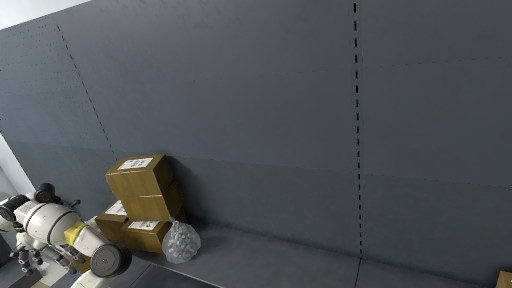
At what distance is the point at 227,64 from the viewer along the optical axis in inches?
35.43

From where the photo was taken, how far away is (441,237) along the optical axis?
84.1 centimetres

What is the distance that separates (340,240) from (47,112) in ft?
5.417

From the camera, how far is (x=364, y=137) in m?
0.807

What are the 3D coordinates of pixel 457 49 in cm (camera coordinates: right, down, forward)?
(44.7, -20.9, 62.0)

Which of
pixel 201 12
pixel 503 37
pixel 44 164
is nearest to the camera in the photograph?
pixel 503 37

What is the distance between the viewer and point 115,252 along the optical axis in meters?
1.057

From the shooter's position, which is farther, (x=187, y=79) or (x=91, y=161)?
(x=91, y=161)

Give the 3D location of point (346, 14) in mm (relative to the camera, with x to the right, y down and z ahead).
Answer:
(222, -317, 685)

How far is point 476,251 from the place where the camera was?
812 mm

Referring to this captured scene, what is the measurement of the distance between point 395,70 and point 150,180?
3.128 feet

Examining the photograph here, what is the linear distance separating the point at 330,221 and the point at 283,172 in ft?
0.804

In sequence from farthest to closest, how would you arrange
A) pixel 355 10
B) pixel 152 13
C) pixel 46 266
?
pixel 46 266 > pixel 152 13 > pixel 355 10

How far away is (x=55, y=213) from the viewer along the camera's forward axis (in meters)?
1.099

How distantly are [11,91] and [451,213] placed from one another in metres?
2.212

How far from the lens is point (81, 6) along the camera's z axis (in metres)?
1.072

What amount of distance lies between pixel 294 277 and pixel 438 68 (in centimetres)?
78.9

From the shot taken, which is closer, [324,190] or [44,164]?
[324,190]

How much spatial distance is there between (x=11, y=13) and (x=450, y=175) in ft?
6.880

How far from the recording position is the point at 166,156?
1238 mm

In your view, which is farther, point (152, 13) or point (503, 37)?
point (152, 13)

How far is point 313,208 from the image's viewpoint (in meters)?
1.013

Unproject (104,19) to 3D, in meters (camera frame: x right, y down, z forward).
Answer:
(-0.569, -0.467, 1.049)
